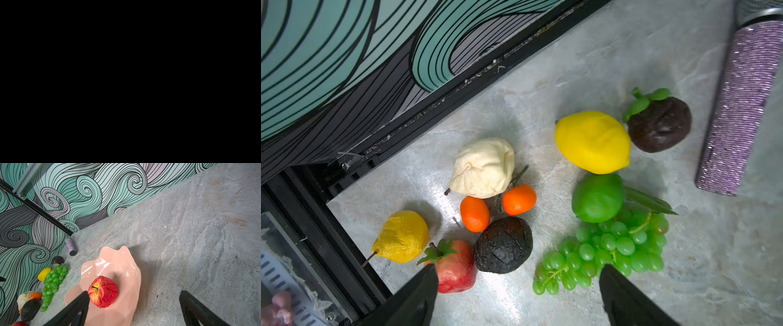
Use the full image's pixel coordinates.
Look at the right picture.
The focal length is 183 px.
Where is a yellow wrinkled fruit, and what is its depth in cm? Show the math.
Pixel: (403, 237)
Opposite edges: (382, 227), (423, 250)
Apparent span = √((423 − 382)² + (250 − 227)²) = 47 px
Physical span ≈ 5.2 cm
Distance from the camera = focal length × physical span / apparent span = 183 × 5.2 / 47 = 20.2 cm
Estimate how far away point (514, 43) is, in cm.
27.3
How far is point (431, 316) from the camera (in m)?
0.086
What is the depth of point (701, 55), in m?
0.236
